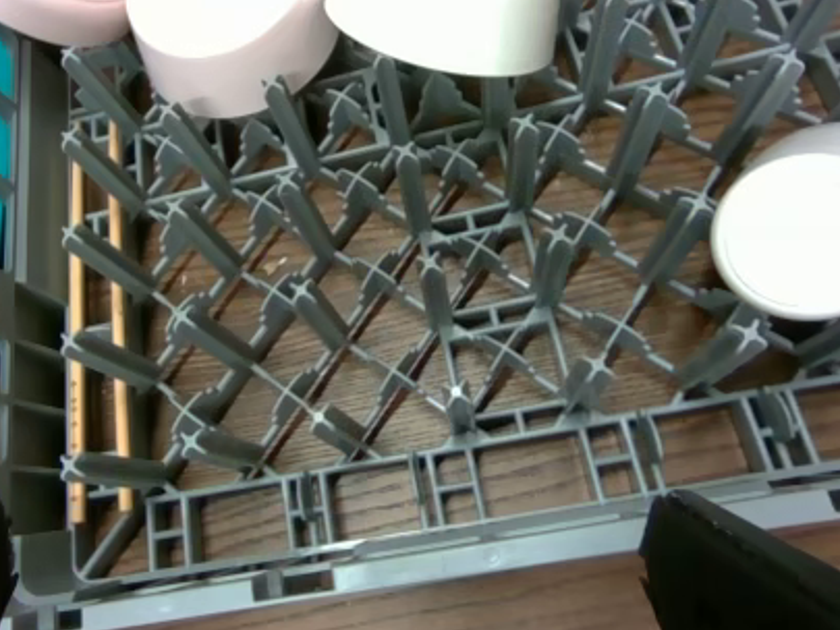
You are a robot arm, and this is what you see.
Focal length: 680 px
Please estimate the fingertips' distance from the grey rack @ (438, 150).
28.9 cm.

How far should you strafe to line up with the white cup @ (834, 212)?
Right 16.6 cm.

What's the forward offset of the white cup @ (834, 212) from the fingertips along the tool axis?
13.9 cm.

